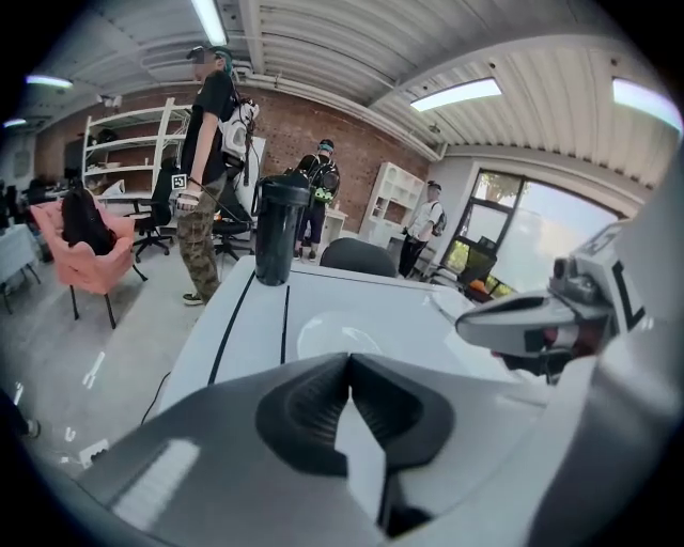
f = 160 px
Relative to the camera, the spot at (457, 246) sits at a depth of 115.9 in.
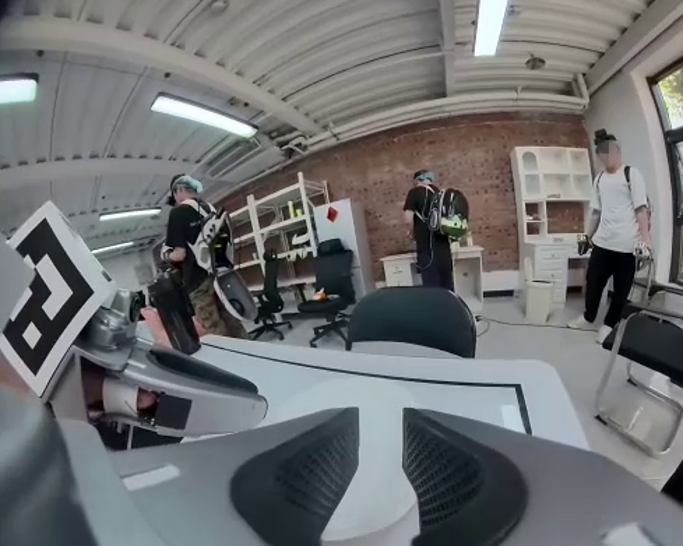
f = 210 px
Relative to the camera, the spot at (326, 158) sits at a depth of 125.7 in.
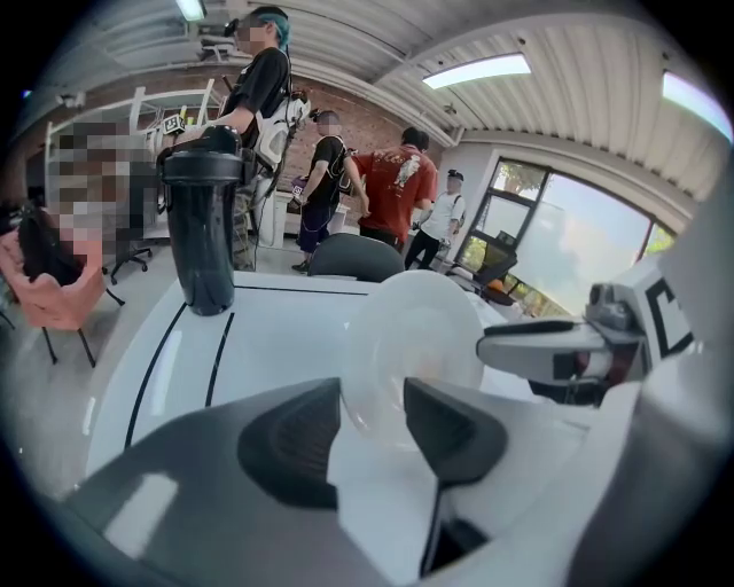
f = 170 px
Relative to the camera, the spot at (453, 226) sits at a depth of 81.0 in.
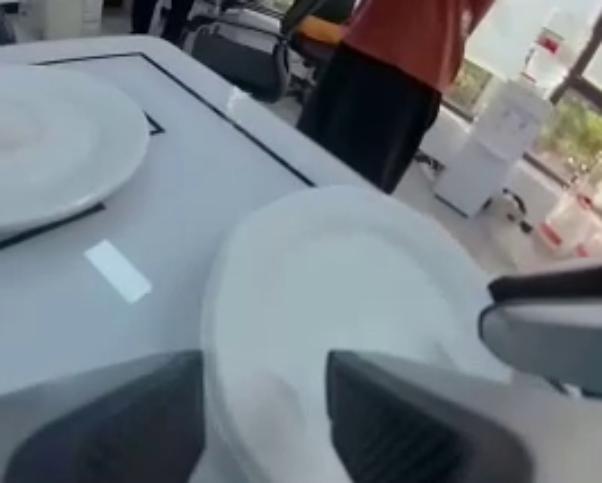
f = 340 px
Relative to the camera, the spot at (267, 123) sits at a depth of 10.9 in.
